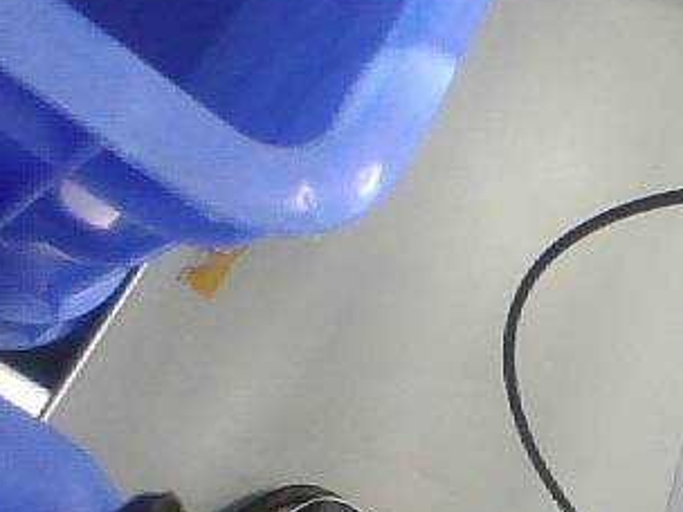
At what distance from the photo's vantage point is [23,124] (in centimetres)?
19.7

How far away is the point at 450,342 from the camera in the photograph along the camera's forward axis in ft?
4.419

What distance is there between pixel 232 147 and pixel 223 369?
1.066 meters

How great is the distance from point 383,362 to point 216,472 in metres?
0.237

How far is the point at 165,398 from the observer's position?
1195mm

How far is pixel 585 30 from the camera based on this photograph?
1578 millimetres

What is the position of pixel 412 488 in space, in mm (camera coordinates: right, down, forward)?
(81, 270, 1273)

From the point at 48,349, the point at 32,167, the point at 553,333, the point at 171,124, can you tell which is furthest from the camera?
the point at 553,333

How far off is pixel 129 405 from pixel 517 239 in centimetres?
54.3

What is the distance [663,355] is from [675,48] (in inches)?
19.52

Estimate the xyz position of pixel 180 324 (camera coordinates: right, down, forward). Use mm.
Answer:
(-172, 75, 1224)

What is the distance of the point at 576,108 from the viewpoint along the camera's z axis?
1.532m

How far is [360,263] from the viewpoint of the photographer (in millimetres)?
1329

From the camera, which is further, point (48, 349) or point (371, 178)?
point (48, 349)

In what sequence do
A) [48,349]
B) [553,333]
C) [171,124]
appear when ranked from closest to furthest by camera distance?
[171,124], [48,349], [553,333]

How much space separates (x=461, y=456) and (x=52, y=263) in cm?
107.5

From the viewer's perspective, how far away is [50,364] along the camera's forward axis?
1.103 feet

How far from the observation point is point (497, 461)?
1.326 meters

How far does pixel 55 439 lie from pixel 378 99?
0.258 feet

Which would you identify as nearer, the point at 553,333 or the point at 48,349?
the point at 48,349

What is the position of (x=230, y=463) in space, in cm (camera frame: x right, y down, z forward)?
(-11.9, 22.4, 120.2)

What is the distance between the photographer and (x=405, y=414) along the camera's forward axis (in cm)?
129.8
